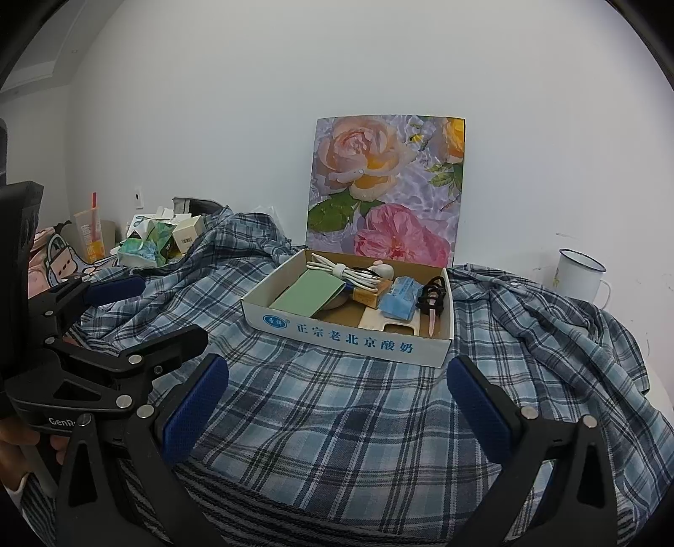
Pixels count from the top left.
How far would I have to move to get from pixel (216, 101) to pixel (163, 343) in a straight line (inches)? Reply in plain English.
=> The direct distance between pixel (216, 101) and pixel (163, 343) works out to 28.2 in.
Find the distance between pixel (406, 256) and pixel (496, 179). I need it in inches. Reply in plain English.
=> Measured in 3D, the distance from pixel (406, 256) to pixel (496, 179) is 9.3 in.
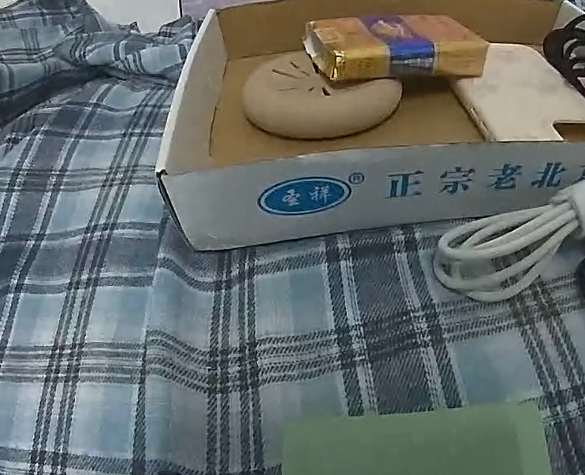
How far would I have to move to get from pixel (396, 165) to pixel (394, 348) in a straight line (inches)? Reply in plain English.
=> The direct distance between pixel (396, 165) and pixel (394, 348) works out to 2.3 in.
Find the distance between pixel (378, 127) and pixel (35, 163). I need it in inches. Reply in plain English.
=> Measured in 3D, the distance from pixel (378, 127) to pixel (35, 163) is 7.2 in.
